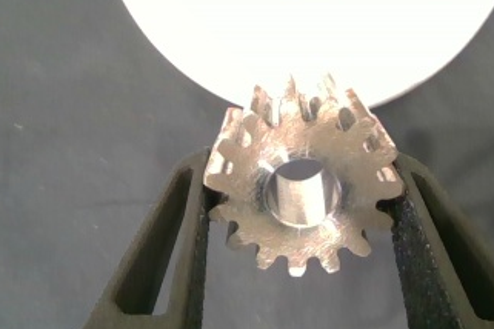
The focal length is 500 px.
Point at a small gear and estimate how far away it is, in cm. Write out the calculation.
Pixel: (302, 216)
Endpoints: (220, 193), (391, 161)
Size in the image = √((391 − 220)² + (193 − 161)²) = 174 px
Physical size ≈ 3.6 cm
Distance = focal length × physical size / size in the image = 500 × 3.6 / 174 = 10.3 cm
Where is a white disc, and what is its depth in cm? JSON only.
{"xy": [376, 28], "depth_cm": 17.7}
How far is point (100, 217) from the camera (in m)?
0.20
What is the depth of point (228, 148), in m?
0.10
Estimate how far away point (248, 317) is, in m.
0.23
